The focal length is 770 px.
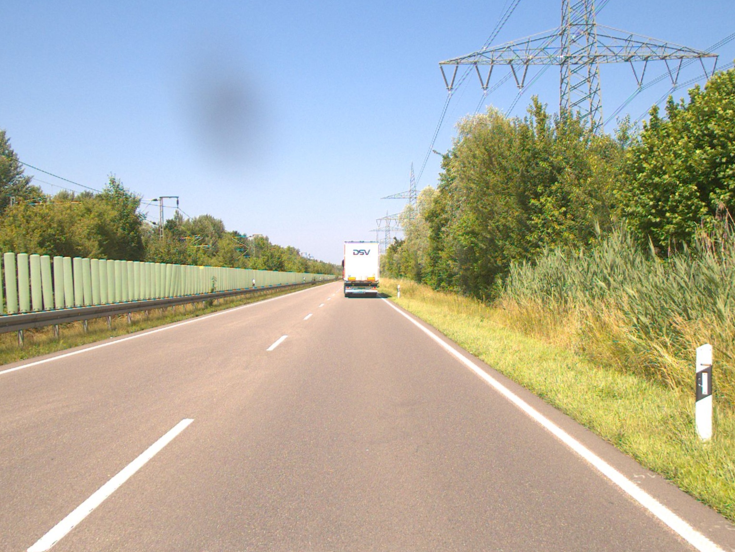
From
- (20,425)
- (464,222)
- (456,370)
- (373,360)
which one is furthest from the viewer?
(464,222)

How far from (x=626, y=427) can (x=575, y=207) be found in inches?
870

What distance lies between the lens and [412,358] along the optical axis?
14375 mm

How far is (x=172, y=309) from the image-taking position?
3027 cm

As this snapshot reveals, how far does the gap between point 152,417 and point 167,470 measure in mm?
2293

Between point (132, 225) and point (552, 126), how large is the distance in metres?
19.0

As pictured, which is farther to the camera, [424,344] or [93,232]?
[93,232]

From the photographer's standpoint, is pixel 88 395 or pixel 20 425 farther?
pixel 88 395

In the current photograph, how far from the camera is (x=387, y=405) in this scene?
9055 mm

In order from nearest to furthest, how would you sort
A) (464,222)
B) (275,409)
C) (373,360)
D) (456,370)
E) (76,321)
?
(275,409) → (456,370) → (373,360) → (76,321) → (464,222)

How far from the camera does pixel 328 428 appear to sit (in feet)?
25.8

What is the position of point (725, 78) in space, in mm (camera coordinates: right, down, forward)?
(8089, -4244, 17414)

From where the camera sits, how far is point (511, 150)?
107 feet

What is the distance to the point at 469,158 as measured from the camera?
38.2 m

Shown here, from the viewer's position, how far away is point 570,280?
57.5ft

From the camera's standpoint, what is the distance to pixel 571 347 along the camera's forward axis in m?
15.8

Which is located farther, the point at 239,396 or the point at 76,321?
the point at 76,321

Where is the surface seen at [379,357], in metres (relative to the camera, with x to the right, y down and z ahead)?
(0.23, 1.46, 14.49)

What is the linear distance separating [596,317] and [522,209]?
19839 millimetres

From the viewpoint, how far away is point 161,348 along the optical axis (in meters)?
16.6

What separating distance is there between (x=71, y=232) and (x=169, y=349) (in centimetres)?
1284

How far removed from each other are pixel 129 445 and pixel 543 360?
7679 mm

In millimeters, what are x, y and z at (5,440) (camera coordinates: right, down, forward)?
(-3417, 1476, 7306)
